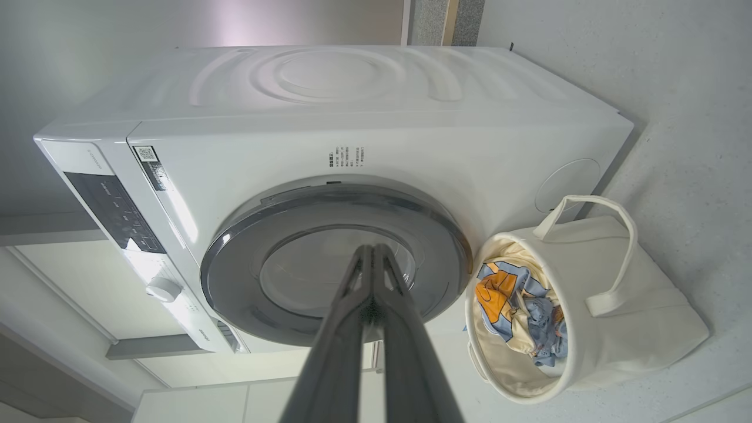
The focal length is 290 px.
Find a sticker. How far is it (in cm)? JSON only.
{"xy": [348, 156], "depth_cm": 39.5}
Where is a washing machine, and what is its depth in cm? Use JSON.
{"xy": [257, 157], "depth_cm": 38.0}
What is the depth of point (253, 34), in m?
1.08
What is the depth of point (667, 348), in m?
0.35
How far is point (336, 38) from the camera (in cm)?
112.9
